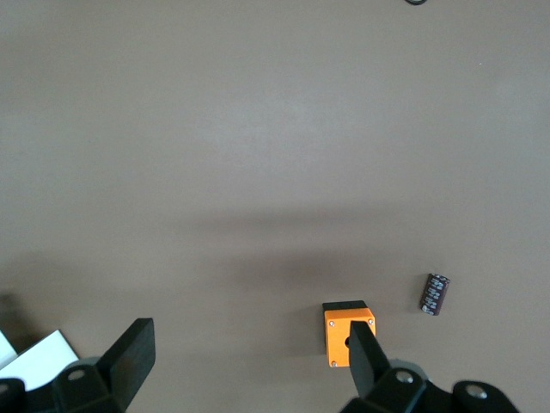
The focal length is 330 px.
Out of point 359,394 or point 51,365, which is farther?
point 51,365

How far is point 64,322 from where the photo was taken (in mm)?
571

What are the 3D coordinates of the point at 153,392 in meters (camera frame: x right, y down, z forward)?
(-0.220, 0.328, 0.585)

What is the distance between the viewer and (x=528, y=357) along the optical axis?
1.850ft

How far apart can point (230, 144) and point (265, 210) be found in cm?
11.9

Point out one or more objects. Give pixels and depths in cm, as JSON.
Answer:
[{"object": "small dark cylinder", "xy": [434, 294], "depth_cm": 52.7}]

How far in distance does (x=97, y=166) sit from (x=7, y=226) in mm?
189

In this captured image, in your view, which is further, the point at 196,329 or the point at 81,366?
the point at 196,329

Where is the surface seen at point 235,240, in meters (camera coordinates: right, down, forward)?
(-0.068, 0.054, 0.547)

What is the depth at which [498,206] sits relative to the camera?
1.744 feet

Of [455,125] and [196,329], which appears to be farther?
[196,329]

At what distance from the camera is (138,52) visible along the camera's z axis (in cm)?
51.0

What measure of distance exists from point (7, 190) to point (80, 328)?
26.0cm

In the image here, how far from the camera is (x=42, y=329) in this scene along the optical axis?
0.574 metres

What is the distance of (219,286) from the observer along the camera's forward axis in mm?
558

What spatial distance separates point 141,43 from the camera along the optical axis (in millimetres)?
509

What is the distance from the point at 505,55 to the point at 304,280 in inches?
18.37

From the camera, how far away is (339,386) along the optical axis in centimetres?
57.7
